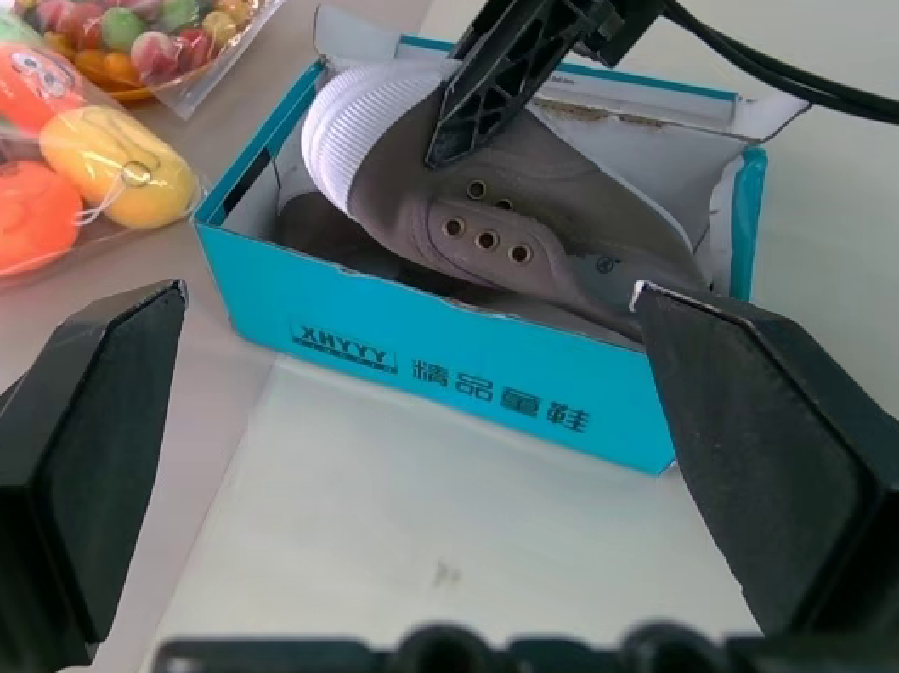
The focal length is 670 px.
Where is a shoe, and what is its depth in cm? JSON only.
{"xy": [524, 218], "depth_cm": 23.4}
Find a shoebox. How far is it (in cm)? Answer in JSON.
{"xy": [544, 379], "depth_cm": 25.4}
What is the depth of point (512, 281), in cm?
23.8
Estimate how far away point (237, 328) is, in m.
0.331
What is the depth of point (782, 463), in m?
0.069
